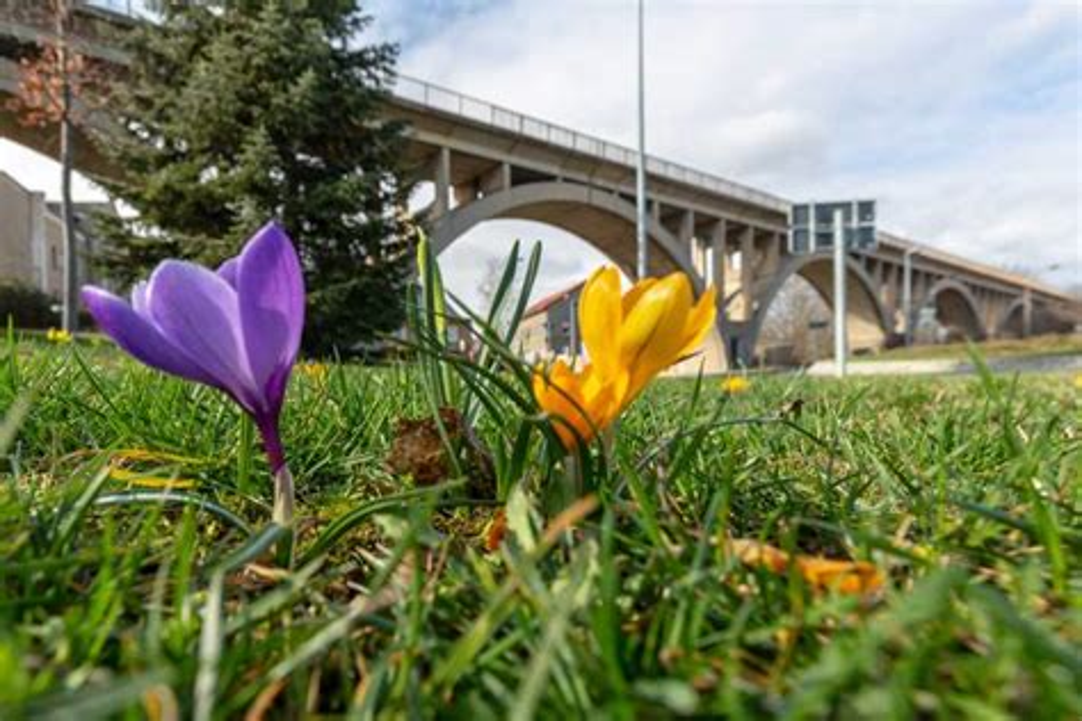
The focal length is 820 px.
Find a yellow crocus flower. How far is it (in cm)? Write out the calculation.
Location: (622, 347)
Edge pixels: (558, 432), (688, 279)
Size in pixels = √((688 − 558)² + (432 − 279)²) = 201 px
Real size ≈ 5.5 cm
Depth = focal length × real size / size in pixels = 820 × 5.5 / 201 = 22.4 cm
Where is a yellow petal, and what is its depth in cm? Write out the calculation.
Location: (656, 331)
Edge pixels: (628, 400), (679, 274)
Size in pixels = √((679 − 628)² + (400 − 274)²) = 136 px
Real size ≈ 3.6 cm
Depth = focal length × real size / size in pixels = 820 × 3.6 / 136 = 21.7 cm
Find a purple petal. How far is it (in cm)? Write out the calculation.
Location: (270, 309)
Edge pixels: (270, 224), (272, 407)
Size in pixels = √((272 − 270)² + (407 − 224)²) = 183 px
Real size ≈ 4.8 cm
Depth = focal length × real size / size in pixels = 820 × 4.8 / 183 = 21.5 cm
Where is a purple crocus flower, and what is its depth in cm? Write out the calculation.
Location: (222, 331)
Edge pixels: (158, 265), (293, 503)
Size in pixels = √((293 − 158)² + (503 − 265)²) = 274 px
Real size ≈ 7.1 cm
Depth = focal length × real size / size in pixels = 820 × 7.1 / 274 = 21.2 cm
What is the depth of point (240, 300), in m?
0.210
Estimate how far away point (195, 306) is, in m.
0.209
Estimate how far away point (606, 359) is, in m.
0.227
